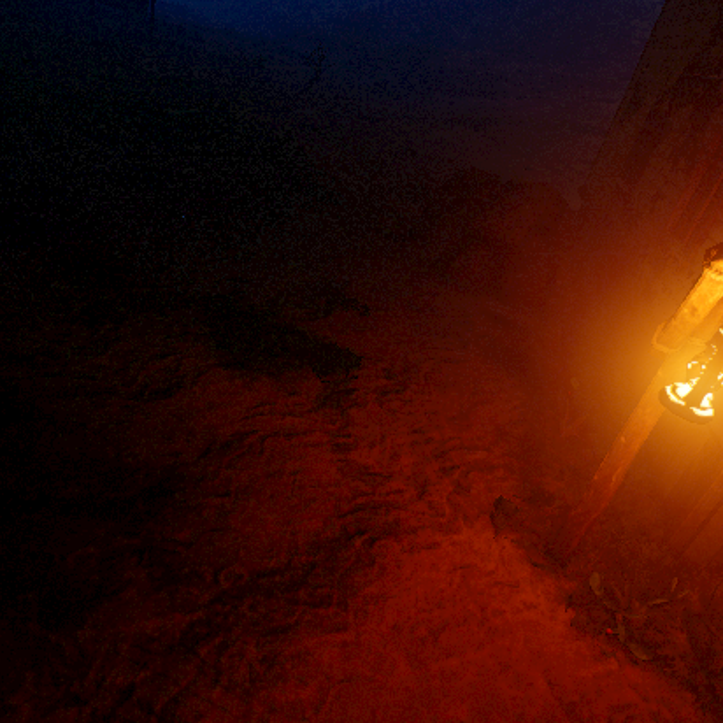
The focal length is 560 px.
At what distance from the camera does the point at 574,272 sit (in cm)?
943

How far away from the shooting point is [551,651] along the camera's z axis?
13.5 ft

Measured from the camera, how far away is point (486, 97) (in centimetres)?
2779

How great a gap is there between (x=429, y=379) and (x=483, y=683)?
356 cm

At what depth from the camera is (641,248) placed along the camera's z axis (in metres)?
8.80

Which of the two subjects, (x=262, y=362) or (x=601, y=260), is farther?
(x=601, y=260)

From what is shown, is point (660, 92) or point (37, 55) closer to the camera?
point (660, 92)

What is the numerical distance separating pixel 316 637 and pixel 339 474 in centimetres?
155

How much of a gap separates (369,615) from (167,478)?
190cm

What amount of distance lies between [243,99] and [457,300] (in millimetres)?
13373

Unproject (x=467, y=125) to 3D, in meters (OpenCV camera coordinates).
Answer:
(4.24, -9.48, 21.98)

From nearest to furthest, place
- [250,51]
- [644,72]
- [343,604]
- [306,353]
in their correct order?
[343,604], [306,353], [644,72], [250,51]

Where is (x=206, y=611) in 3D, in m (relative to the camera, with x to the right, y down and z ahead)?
(-1.01, 1.61, 3.74)

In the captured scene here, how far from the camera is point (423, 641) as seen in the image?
3.95 m

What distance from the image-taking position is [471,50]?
36538 millimetres

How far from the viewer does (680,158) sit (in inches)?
331

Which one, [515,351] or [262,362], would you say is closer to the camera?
[262,362]

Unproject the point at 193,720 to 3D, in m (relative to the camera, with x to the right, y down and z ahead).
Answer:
(-0.93, 1.98, 3.22)

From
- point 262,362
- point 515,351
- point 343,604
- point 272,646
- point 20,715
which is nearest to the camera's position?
point 20,715

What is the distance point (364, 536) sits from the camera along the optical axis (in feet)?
15.0

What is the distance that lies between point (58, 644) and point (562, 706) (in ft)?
10.5

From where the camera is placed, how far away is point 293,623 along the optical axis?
3.82 meters

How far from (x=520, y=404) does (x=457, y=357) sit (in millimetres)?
1069
